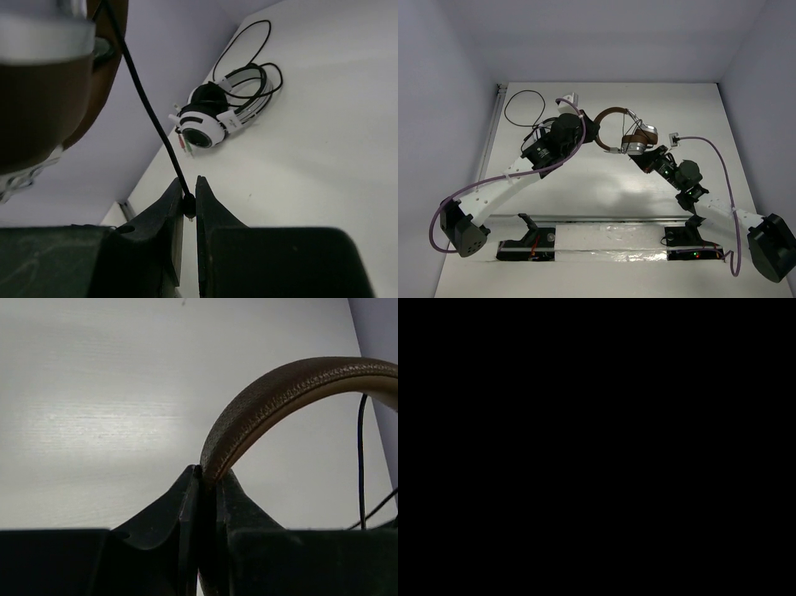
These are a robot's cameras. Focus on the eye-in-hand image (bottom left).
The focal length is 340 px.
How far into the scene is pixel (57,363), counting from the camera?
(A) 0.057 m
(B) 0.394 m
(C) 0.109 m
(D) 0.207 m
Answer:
(B)
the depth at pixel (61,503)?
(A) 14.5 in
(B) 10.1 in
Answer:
(A)
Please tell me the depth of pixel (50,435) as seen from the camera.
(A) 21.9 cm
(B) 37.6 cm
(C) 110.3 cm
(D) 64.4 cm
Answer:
(B)
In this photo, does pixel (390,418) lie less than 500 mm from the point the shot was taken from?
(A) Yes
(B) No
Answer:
(B)
